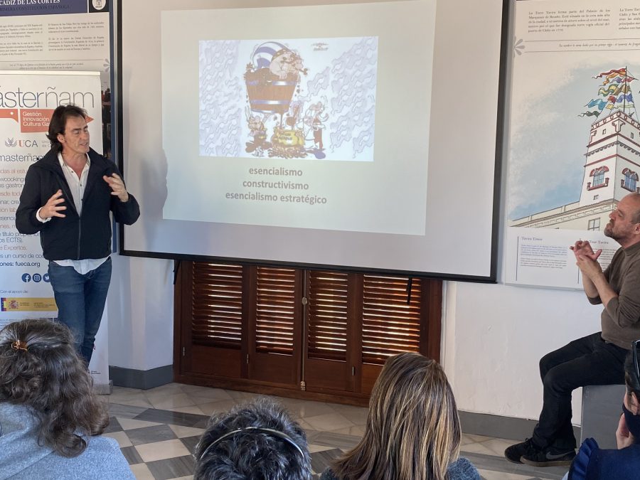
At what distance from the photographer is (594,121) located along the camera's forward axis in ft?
10.7

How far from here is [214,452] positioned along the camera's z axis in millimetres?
1056

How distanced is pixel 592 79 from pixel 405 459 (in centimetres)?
242

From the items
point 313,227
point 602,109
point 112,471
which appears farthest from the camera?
point 313,227

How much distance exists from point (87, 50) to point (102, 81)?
21cm

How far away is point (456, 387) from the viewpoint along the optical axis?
3653 mm

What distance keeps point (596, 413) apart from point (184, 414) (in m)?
2.20

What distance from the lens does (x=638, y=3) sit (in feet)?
10.3

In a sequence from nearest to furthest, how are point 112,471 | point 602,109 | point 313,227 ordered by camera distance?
1. point 112,471
2. point 602,109
3. point 313,227

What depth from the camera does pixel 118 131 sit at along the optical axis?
13.5 ft

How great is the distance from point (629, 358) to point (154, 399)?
9.96ft

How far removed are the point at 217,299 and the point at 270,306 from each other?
36 centimetres

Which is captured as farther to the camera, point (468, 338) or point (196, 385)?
point (196, 385)

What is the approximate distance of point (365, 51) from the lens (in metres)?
3.62

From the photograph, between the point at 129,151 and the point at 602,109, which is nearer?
the point at 602,109

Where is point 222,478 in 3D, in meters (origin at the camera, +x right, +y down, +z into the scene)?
(-0.14, 0.36, 1.02)

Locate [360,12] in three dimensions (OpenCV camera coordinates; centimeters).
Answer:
(22, -121, 361)

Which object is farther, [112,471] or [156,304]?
[156,304]

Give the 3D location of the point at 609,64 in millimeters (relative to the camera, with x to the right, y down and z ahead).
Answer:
(1372, -831, 3214)

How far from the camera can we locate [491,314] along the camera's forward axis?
3548 mm

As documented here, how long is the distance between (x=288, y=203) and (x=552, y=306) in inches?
59.8

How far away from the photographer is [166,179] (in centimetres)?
406

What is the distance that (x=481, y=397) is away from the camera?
3611 millimetres
